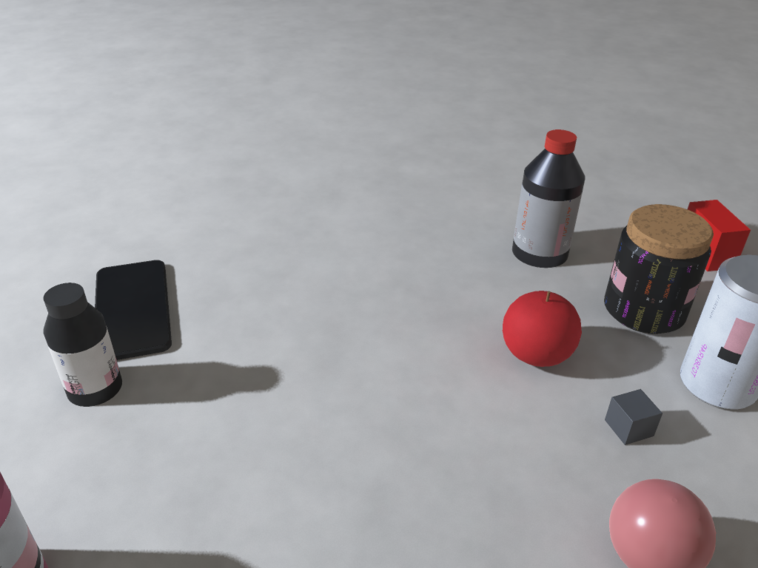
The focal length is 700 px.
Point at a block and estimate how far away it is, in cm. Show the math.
Location: (633, 416)
Edge pixels: (617, 396), (649, 437)
Apparent size = sqrt((649 - 617)^2 + (437 - 396)^2) = 52 px
Physical size: about 4.3 cm
Depth = focal length * physical size / apparent size = 700 * 4.3 / 52 = 57.9 cm
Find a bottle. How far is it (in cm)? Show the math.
Location: (80, 346)
Edge pixels: (59, 284), (99, 404)
Apparent size = sqrt((99 - 59)^2 + (404 - 284)^2) = 126 px
Physical size: about 11.0 cm
Depth = focal length * physical size / apparent size = 700 * 11.0 / 126 = 61.1 cm
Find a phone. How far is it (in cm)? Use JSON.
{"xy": [135, 308], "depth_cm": 68.9}
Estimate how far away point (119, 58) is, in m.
1.252
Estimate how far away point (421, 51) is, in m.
1.303
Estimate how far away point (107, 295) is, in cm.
70.4
